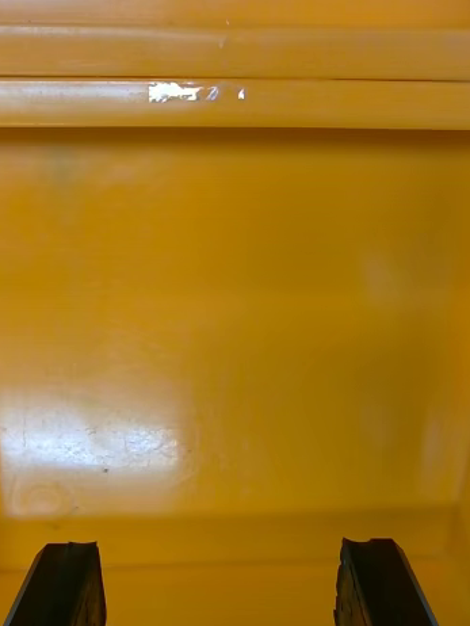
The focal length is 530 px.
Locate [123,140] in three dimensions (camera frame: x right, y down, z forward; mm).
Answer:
(-49, -77, 235)

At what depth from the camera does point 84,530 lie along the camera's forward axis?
0.323 m

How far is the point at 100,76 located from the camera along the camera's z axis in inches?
6.58

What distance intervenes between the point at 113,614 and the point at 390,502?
0.179 metres

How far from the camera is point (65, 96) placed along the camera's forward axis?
0.555 ft

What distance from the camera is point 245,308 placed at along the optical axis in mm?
271

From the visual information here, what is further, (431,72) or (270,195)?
(270,195)

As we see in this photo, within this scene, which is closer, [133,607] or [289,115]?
[289,115]

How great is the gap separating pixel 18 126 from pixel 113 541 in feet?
0.835

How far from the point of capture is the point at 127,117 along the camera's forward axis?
174mm

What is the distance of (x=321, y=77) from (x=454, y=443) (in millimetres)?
232

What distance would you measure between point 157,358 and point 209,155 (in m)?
0.107

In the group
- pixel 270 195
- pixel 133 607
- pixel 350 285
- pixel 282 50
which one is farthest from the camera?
pixel 133 607

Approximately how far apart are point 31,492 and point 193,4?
10.64 inches

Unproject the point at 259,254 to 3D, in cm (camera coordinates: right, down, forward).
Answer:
(1.2, -2.9, 26.0)

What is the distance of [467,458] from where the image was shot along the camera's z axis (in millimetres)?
318

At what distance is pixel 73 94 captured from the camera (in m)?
0.169

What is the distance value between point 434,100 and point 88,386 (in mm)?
211

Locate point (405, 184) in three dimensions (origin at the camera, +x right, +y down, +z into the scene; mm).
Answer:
(80, -60, 251)

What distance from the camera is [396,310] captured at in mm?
277

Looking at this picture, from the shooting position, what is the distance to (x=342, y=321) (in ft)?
0.910

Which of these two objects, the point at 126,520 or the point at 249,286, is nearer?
the point at 249,286

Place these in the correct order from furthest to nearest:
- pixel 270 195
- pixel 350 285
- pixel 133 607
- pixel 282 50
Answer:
pixel 133 607 > pixel 350 285 > pixel 270 195 > pixel 282 50
